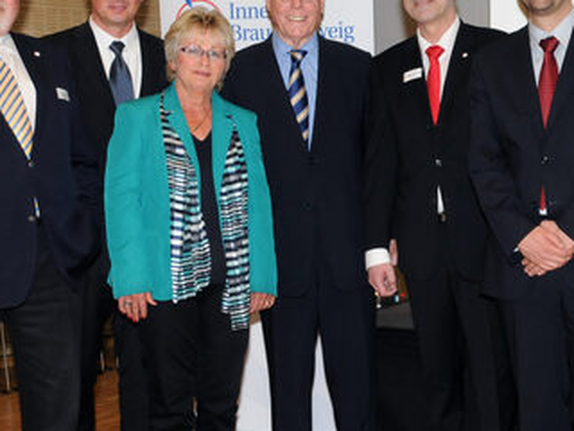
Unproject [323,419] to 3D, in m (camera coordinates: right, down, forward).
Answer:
(0.17, 0.93, 4.68)

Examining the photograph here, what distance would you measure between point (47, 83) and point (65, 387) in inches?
38.6

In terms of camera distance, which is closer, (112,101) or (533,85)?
(533,85)

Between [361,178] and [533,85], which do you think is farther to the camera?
[361,178]

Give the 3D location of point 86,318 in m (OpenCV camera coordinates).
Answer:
(-0.70, 0.36, 3.68)

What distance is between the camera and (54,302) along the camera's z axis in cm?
333

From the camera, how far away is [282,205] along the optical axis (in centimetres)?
368

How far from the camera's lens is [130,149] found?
10.7 ft

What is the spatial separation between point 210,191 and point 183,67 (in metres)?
0.40

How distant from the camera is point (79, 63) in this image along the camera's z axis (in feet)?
12.2

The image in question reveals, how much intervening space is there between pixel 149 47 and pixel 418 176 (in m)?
1.14

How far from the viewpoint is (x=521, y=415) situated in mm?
3168

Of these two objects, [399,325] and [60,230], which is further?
[399,325]

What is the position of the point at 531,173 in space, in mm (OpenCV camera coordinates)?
(735, -127, 3070)

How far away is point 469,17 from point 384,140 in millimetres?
5092

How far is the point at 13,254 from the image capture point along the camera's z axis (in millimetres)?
3165

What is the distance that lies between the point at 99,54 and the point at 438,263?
141 cm

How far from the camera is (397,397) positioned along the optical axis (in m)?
3.98

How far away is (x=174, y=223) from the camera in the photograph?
10.7ft

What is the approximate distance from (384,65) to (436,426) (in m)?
1.29

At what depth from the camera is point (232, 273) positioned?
3395mm
